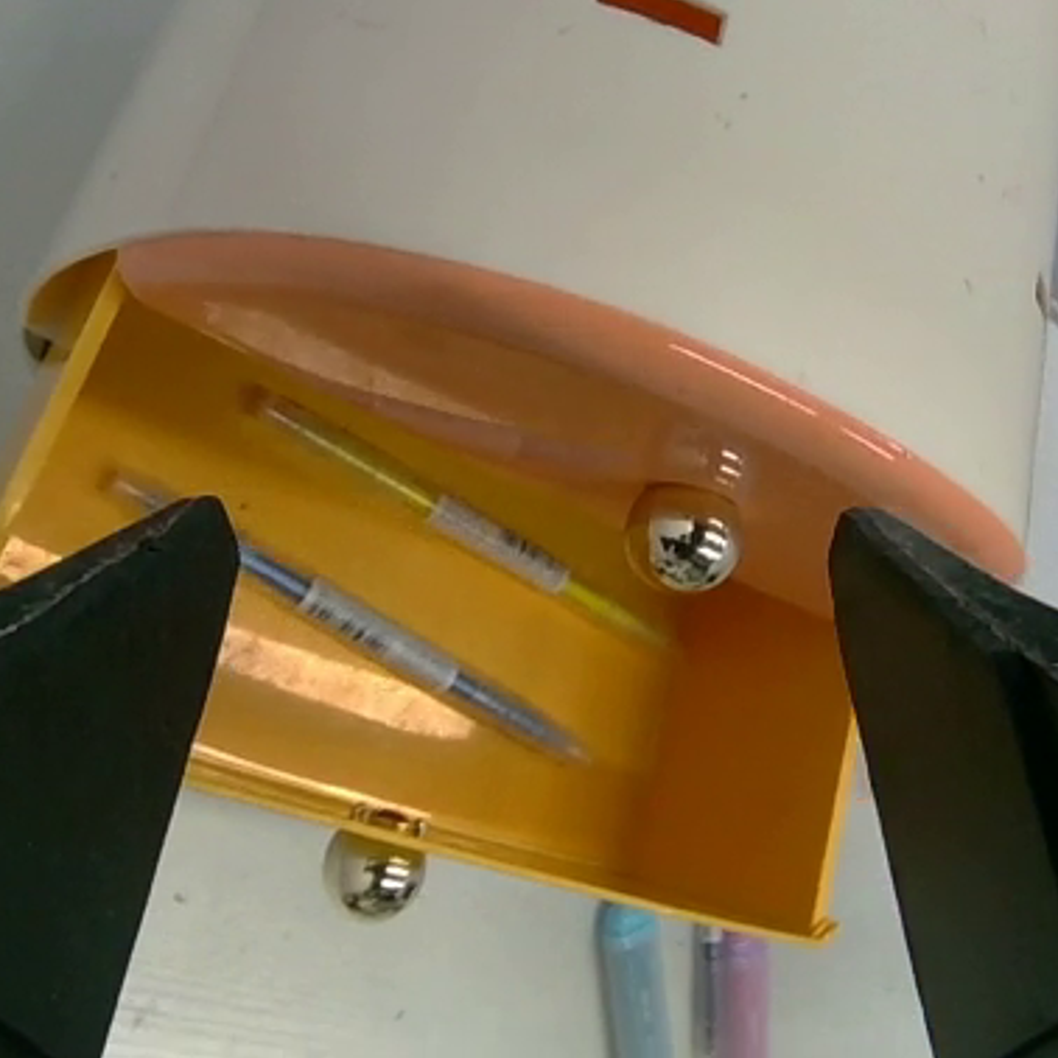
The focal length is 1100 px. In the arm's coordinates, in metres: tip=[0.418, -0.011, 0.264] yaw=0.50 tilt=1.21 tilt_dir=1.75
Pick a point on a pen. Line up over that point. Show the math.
Pen: at (449, 513)
Spot straight below the gripper: (49, 587)
Error right in the picture ~ 0.077 m
Error up in the picture ~ 0.020 m
Picture right, in the arm's axes = (cos(yaw), sin(yaw)) = (cos(0.50), sin(0.50)) = (0.878, 0.479)
Picture up, in the arm's axes = (-sin(yaw), cos(yaw)) = (-0.479, 0.878)
Move = error right * picture right + error up * picture up = 0.077 * (0.878, 0.479) + 0.020 * (-0.479, 0.878) = (0.058, 0.054) m
Goal = tip + move = (0.418, -0.011) + (0.058, 0.054) = (0.476, 0.043) m
Distance to move = sqrt(0.058**2 + 0.054**2) = 0.079 m
Already lined up (within 0.02 m)? 0.079 >= 0.02, so no
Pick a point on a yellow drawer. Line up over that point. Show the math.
Yellow drawer: at (709, 793)
Spot straight below the gripper: (49, 587)
Error right in the picture ~ 0.151 m
Error up in the picture ~ -0.057 m
Picture right, in the arm's axes = (cos(yaw), sin(yaw)) = (cos(0.50), sin(0.50)) = (0.878, 0.479)
Picture up, in the arm's axes = (-sin(yaw), cos(yaw)) = (-0.479, 0.878)
Move = error right * picture right + error up * picture up = 0.151 * (0.878, 0.479) + (-0.057) * (-0.479, 0.878) = (0.160, 0.022) m
Goal = tip + move = (0.418, -0.011) + (0.160, 0.022) = (0.578, 0.011) m
Distance to move = sqrt(0.160**2 + 0.022**2) = 0.162 m
Already lined up (within 0.02 m)? 0.162 >= 0.02, so no
